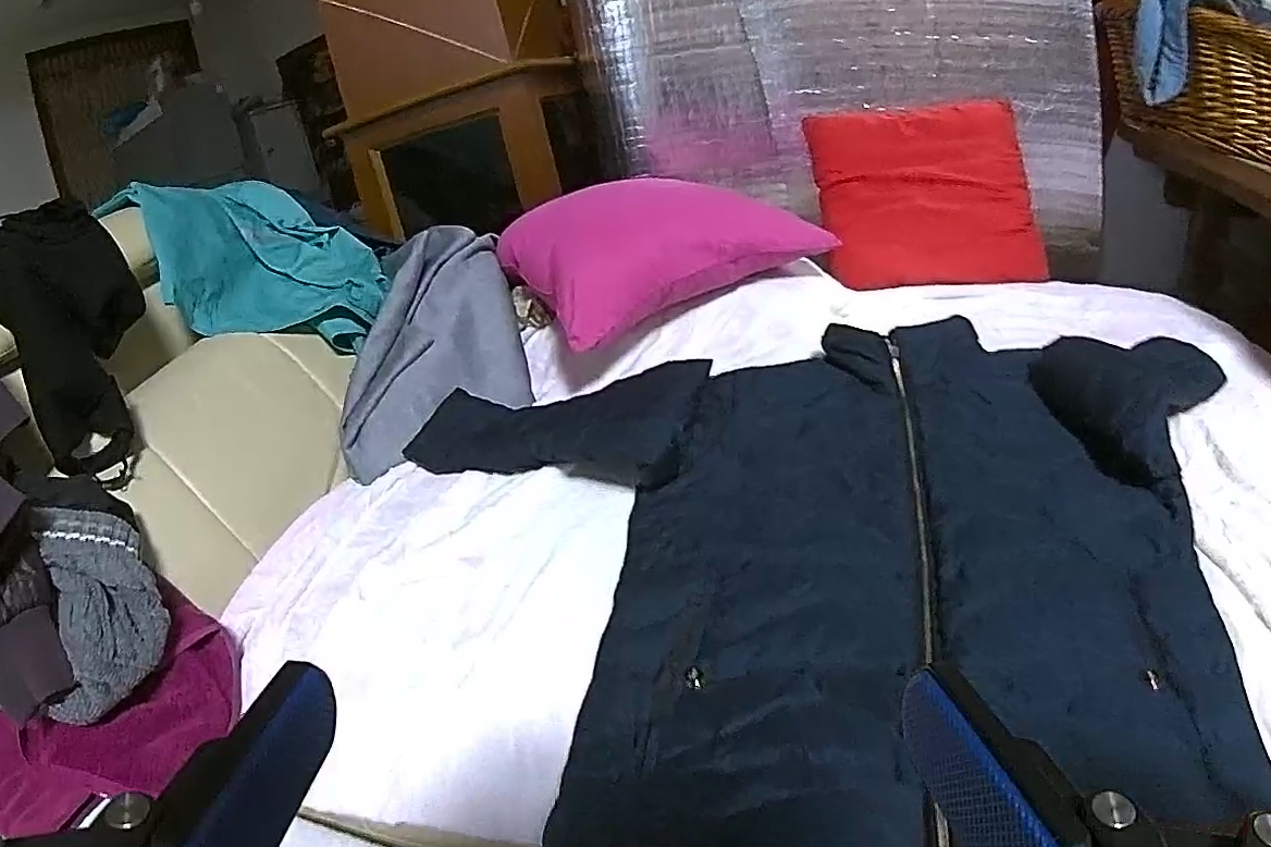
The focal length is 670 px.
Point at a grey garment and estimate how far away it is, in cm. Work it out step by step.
Location: (442, 334)
Edges: (355, 365), (518, 328)
Size in pixels = √((518 − 355)² + (365 − 328)²) = 167 px
Actual size ≈ 23.2 cm
Depth = focal length × actual size / size in pixels = 670 × 23.2 / 167 = 93.1 cm
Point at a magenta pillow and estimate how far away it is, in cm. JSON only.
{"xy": [617, 250], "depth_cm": 81.2}
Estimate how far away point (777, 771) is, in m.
0.321
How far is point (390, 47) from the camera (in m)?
1.019
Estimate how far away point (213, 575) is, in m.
0.618
